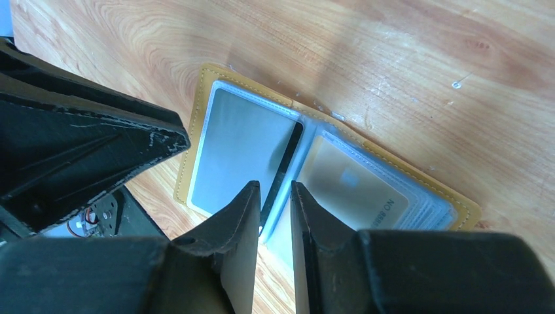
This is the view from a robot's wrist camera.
### Not the pixel distance, the real one: how far is the spot at pixel (283, 186) from the spot at pixel (382, 141) (centimetres)? No need to be exact.
Around 6 centimetres.

### Which object lies further away from the lens, the spot at pixel (345, 178) or the spot at pixel (213, 176)?
The spot at pixel (213, 176).

### Report the depth value at the spot at pixel (371, 292). In centimetres, please. No need to be exact.
Around 3 centimetres.

### Give me the range from the camera to the spot at pixel (286, 21). In centimetres, please. No need to be exact.
Around 15 centimetres.

### Is the spot at pixel (382, 141) nearer the camera than the spot at pixel (305, 269) is?
No.

